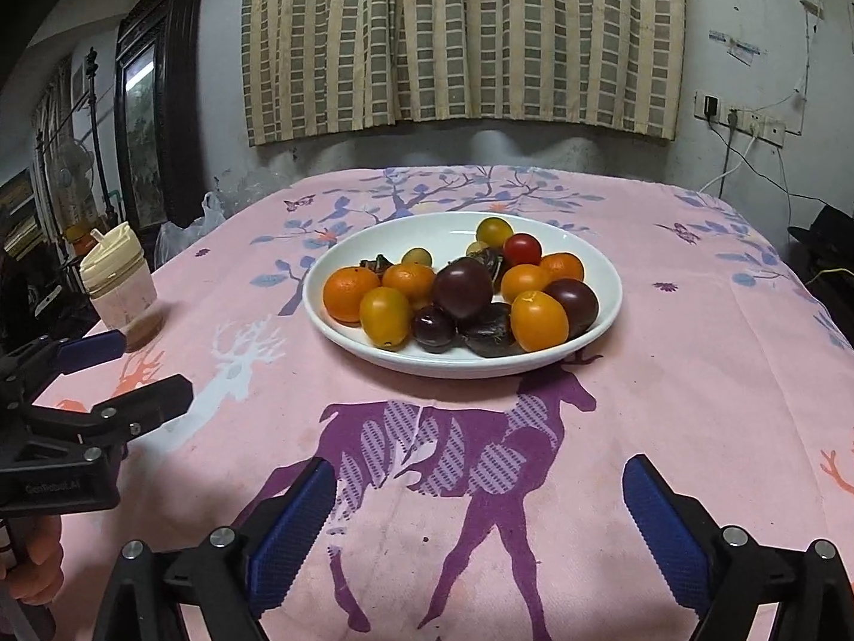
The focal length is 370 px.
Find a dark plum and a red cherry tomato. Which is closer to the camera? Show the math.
Dark plum: pixel (461, 287), depth ≈ 21.9 cm
Red cherry tomato: pixel (522, 248), depth ≈ 28.3 cm
Compare the depths: 21.9 < 28.3
Closer to the camera: dark plum
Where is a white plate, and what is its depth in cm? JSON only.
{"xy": [604, 276], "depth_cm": 29.3}
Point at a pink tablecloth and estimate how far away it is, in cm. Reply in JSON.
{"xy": [687, 404], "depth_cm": 21.0}
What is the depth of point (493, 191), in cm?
53.3
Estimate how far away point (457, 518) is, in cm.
16.4
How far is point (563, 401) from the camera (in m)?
0.218
